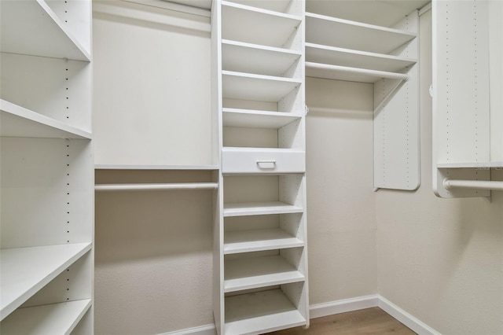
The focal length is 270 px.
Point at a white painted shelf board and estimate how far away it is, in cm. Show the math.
Pixel: (355, 58)
Endpoints: (306, 52), (415, 63)
Span in the image = √((415 − 306)² + (63 − 52)²) = 110 px
Actual span ≈ 69.8 cm
Depth = focal length × actual span ÷ span in the image = 270 × 69.8 ÷ 110 = 171.3 cm
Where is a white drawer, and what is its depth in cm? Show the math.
Pixel: (262, 160)
Endpoints: (222, 160), (305, 161)
Span in the image = √((305 − 222)² + (161 − 160)²) = 83 px
Actual span ≈ 42.9 cm
Depth = focal length × actual span ÷ span in the image = 270 × 42.9 ÷ 83 = 139.6 cm
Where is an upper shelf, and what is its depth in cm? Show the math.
Pixel: (354, 34)
Endpoints: (306, 27), (416, 36)
Span in the image = √((416 − 306)² + (36 − 27)²) = 110 px
Actual span ≈ 69.2 cm
Depth = focal length × actual span ÷ span in the image = 270 × 69.2 ÷ 110 = 169.9 cm
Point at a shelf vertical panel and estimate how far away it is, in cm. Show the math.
Pixel: (398, 123)
Endpoints: (394, 189), (411, 12)
Span in the image = √((411 − 394)² + (189 − 12)²) = 178 px
Actual span ≈ 120.0 cm
Depth = focal length × actual span ÷ span in the image = 270 × 120.0 ÷ 178 = 182.0 cm
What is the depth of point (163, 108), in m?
1.623
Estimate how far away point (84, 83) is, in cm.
112.7
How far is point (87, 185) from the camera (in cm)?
113.0
